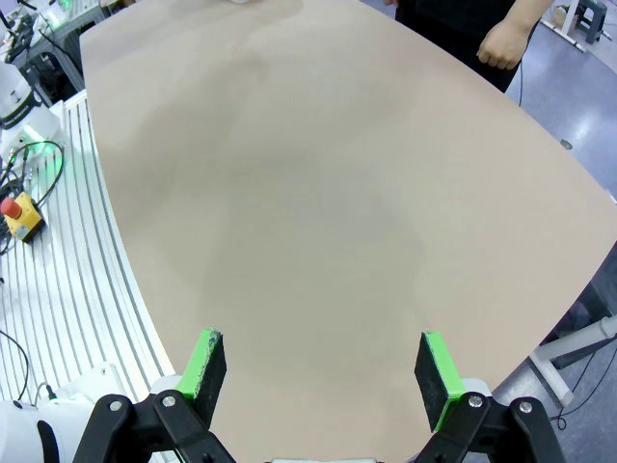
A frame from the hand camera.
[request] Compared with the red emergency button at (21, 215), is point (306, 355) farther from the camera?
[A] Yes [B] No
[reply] [B] No
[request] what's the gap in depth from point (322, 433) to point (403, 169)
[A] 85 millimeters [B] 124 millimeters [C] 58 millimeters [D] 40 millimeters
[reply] [B] 124 millimeters
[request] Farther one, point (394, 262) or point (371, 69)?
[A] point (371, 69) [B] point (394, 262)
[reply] [A] point (371, 69)
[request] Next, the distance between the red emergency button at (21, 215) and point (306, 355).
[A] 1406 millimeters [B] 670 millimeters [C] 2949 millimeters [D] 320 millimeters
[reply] [B] 670 millimeters
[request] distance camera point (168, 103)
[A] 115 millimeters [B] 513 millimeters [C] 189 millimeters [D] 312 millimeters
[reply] [B] 513 millimeters
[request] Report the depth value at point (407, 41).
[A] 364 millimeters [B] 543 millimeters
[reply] [B] 543 millimeters
